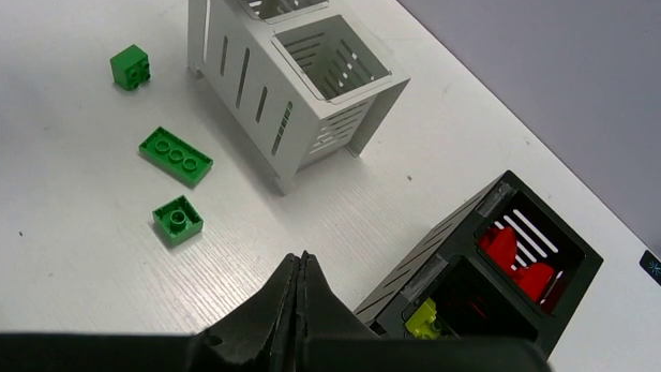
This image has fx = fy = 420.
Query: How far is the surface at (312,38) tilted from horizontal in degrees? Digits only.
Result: 90
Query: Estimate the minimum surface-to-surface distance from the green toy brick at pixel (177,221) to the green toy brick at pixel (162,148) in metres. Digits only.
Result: 0.019
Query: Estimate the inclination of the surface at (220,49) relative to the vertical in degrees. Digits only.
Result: 2
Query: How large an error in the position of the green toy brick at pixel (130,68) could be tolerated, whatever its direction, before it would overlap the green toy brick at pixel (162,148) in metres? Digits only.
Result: 0.057
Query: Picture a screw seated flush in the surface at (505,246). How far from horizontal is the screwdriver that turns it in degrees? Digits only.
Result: 58
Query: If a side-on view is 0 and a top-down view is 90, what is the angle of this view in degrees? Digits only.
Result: 56
